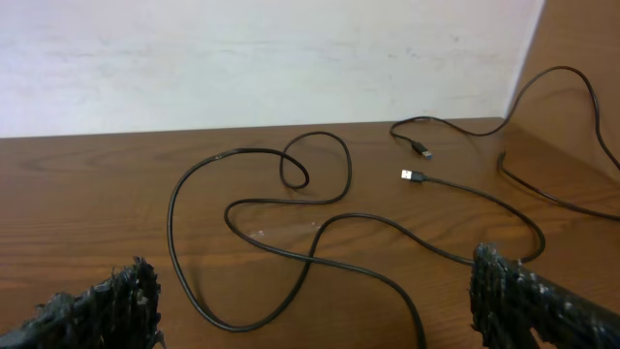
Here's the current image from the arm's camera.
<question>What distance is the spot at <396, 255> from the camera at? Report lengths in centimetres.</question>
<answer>33.2 cm</answer>
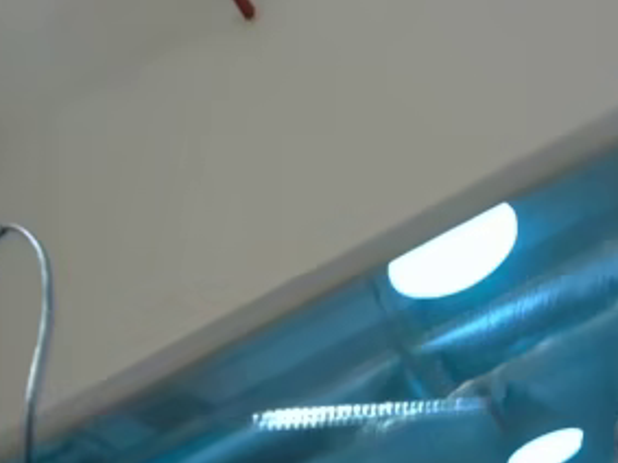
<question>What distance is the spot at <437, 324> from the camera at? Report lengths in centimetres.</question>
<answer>171.8 cm</answer>
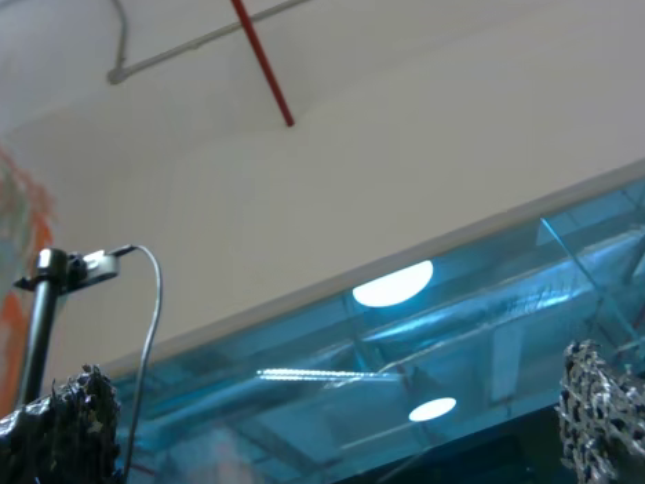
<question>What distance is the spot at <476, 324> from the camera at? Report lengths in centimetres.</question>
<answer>180.8 cm</answer>
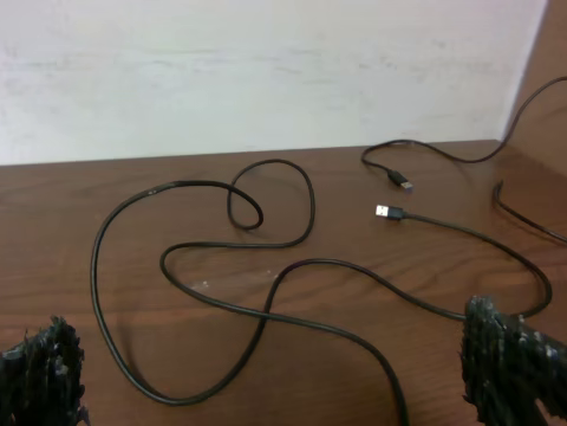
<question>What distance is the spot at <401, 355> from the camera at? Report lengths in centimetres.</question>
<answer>29.8 cm</answer>
